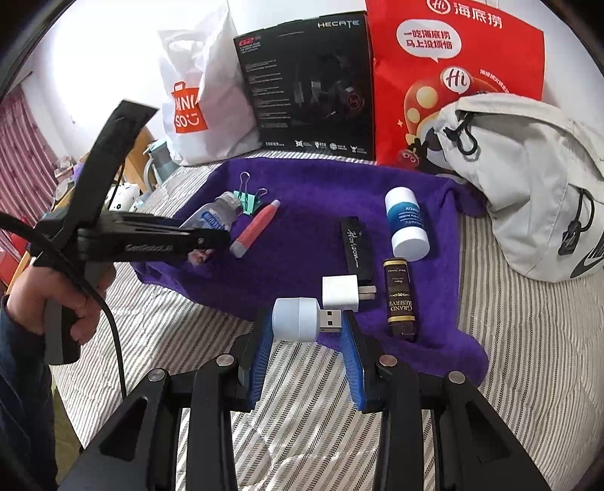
Q1. Determine whether the pink-and-white pen @ <254, 228> is positioned farther from the camera than the black Horizon stick @ <355, 249>. (yes/no)
A1. yes

Q2. quick check: the surface at <490, 321> or the little white USB light @ <298, 318> closer to cam?
A2. the little white USB light @ <298, 318>

Q3. what is distance of the white charger plug @ <340, 291> to the camera
A3. 17.9 cm

Q4. What's the distance to the brown Grand Reserve tube @ <399, 298> from the camera position?
A4. 18.2 cm

Q5. Does the camera see the surface at <169, 187> at a greater distance than the surface at <449, 243>? (yes/no)
A5. yes

